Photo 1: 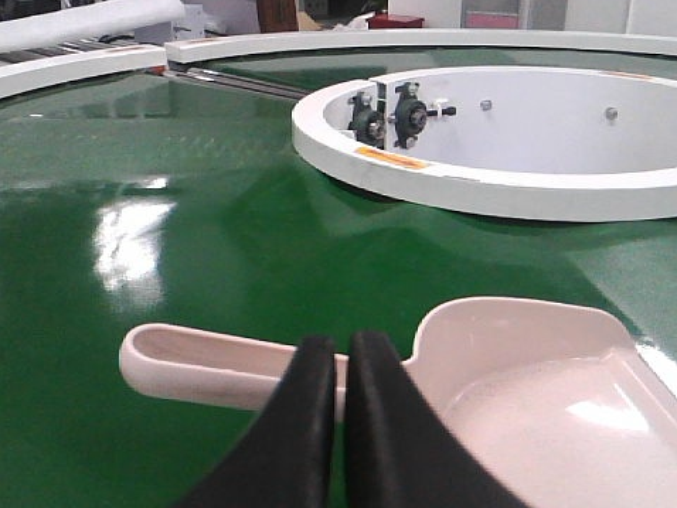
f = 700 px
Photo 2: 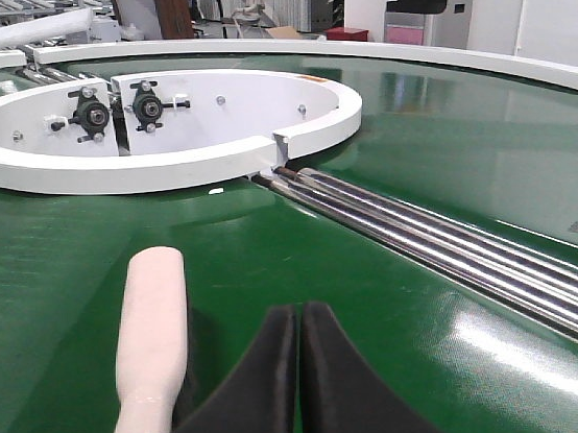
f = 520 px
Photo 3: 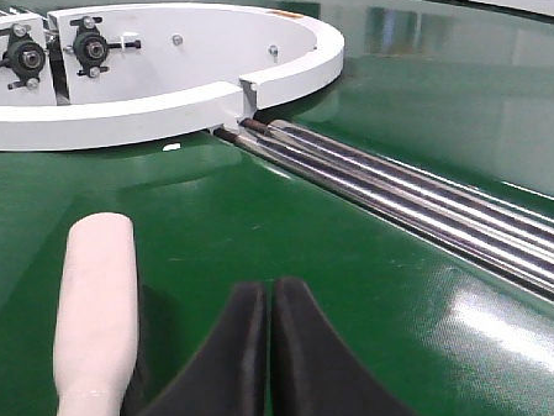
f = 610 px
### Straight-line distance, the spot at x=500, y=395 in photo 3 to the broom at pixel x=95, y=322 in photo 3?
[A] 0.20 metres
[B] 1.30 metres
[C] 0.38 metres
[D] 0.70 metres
A

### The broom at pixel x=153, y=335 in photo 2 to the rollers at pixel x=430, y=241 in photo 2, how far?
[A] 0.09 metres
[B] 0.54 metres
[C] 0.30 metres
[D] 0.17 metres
C

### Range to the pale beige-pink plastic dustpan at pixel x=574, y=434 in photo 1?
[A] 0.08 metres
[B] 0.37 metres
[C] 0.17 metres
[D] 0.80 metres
B

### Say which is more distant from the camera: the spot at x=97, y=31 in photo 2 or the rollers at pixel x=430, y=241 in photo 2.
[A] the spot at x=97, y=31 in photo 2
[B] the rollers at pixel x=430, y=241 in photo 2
A

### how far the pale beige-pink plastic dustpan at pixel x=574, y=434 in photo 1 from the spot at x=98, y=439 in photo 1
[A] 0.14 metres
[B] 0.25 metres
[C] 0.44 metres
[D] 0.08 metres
B

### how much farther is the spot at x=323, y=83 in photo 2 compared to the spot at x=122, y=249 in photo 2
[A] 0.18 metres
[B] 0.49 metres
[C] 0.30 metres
B

